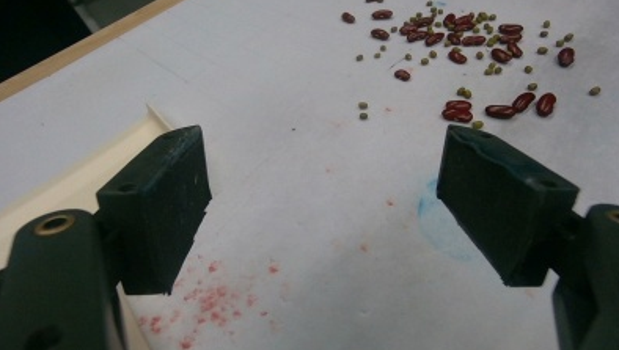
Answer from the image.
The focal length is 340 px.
Does pixel 494,289 appear deeper in the image than pixel 29,5? Write 1 for yes and 0 for no.
0
Does pixel 512,284 appear deeper in the image than pixel 307,131? Write 1 for yes and 0 for no.
0
Does pixel 263,98 appear deeper in the image than pixel 294,236? Write 1 for yes and 0 for no.
1
How far is pixel 263,98 away from pixel 294,236? (in inches)
Around 4.7 inches
What's the camera depth reading for pixel 512,157? (in inches)
Around 3.3 inches
